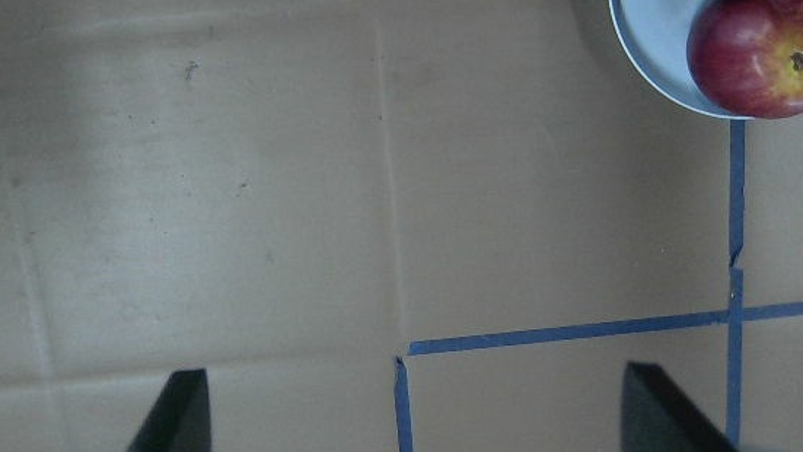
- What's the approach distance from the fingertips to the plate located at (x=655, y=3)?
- approx. 28 cm
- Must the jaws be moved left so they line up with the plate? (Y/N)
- N
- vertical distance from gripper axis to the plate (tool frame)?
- up: 12 cm
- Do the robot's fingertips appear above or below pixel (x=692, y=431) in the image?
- above
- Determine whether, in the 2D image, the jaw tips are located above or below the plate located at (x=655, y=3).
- below
